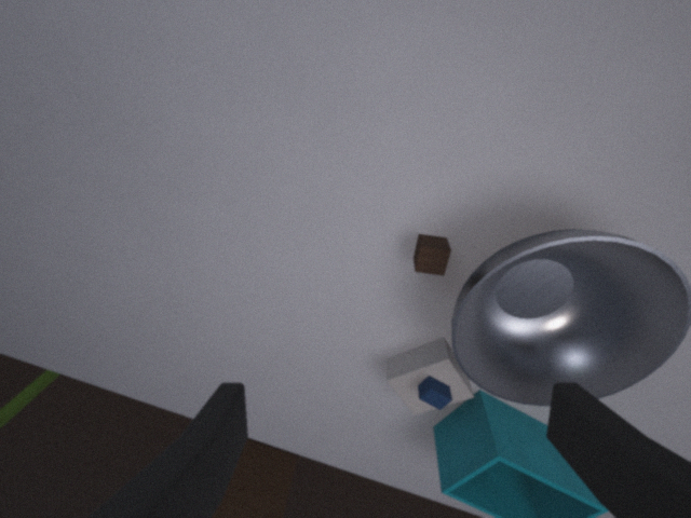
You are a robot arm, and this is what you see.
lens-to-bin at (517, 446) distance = 34.0 cm
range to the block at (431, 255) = 27.9 cm
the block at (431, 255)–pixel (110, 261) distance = 33.5 cm
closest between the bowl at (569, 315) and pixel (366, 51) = Pixel (366, 51)
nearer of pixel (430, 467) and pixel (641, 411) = Pixel (641, 411)
